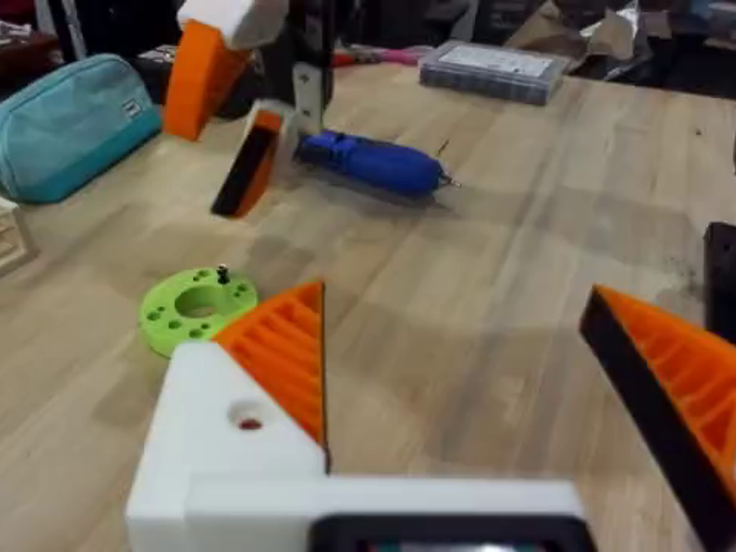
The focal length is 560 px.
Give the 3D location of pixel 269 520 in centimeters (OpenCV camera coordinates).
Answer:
(-2.0, 4.9, 10.9)

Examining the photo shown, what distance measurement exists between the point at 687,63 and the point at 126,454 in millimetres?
1633

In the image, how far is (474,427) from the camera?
35.7 cm

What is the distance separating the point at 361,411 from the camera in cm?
36.1

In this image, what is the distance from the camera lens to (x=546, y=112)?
78.0 centimetres

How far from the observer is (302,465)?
0.428ft

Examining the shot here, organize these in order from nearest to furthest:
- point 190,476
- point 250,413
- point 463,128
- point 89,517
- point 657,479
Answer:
point 190,476 < point 250,413 < point 89,517 < point 657,479 < point 463,128

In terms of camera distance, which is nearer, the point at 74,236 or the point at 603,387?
the point at 603,387

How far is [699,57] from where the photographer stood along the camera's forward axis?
1510mm

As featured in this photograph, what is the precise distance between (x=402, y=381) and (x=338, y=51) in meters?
0.72

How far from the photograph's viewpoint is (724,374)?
14.7cm

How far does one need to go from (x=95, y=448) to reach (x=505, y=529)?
298 millimetres

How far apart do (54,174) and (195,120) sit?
327mm

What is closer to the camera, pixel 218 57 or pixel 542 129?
pixel 218 57

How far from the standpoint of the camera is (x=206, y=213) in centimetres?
54.4

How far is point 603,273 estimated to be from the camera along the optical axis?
49.4cm

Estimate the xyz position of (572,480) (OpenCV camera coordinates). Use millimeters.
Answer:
(118, 118, 332)

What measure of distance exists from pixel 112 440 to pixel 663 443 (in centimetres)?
30.1

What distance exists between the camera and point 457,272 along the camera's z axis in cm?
48.6

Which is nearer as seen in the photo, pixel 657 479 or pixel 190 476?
pixel 190 476

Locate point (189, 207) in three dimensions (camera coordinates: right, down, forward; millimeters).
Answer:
(-180, -69, 551)

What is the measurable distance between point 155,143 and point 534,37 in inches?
42.06

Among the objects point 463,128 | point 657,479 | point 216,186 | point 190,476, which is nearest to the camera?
point 190,476
